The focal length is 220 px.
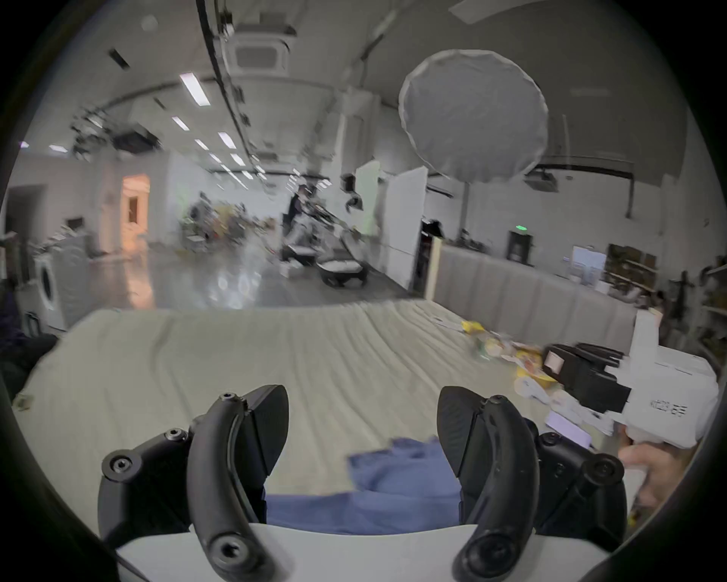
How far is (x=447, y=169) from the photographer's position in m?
1.102

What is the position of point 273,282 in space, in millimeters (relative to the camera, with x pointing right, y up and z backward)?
(-1285, 138, -2906)

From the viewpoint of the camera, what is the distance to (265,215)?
19.341ft

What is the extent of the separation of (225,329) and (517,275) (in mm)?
1127

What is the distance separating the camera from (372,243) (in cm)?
412.4

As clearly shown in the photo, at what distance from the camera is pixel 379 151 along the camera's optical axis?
570.5 cm

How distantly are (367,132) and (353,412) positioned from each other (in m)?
6.725

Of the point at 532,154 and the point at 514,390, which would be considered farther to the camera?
the point at 532,154

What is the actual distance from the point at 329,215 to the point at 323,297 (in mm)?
1025

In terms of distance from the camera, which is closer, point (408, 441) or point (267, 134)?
point (408, 441)

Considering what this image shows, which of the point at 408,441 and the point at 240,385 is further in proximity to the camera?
the point at 240,385

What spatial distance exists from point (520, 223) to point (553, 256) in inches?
60.15

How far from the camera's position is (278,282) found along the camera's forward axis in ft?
9.601

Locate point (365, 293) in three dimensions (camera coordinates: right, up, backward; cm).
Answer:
(1.9, -1.8, -285.7)

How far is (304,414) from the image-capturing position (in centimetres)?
39.9

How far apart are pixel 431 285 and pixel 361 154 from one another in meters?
5.598

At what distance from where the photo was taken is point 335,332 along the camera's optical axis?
0.770m

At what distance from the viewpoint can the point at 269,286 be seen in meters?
2.717

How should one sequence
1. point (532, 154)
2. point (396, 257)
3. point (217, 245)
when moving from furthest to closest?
1. point (217, 245)
2. point (396, 257)
3. point (532, 154)

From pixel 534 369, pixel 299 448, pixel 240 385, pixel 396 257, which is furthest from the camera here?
pixel 396 257

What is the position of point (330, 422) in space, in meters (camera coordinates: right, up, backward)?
(-0.069, -0.270, -0.392)

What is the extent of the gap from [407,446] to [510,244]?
289.92 inches

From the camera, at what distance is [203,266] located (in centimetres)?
321.2
